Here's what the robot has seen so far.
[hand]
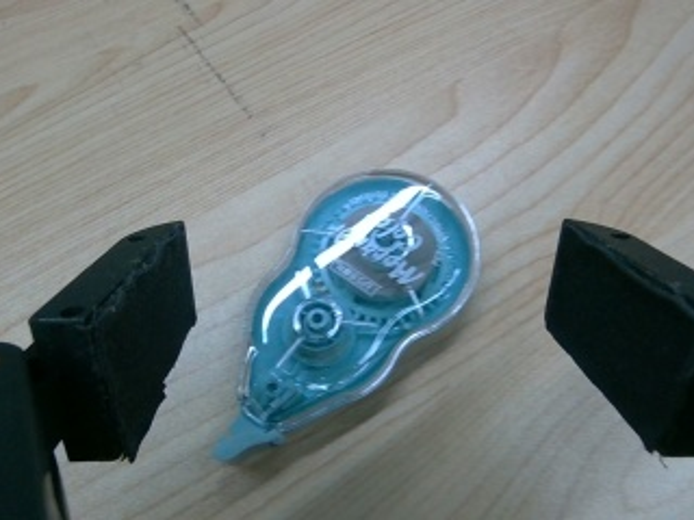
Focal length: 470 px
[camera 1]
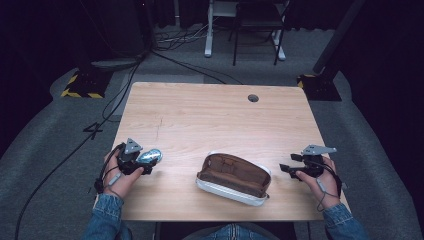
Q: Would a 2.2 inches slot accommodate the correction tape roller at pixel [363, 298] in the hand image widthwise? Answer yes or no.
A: Yes.
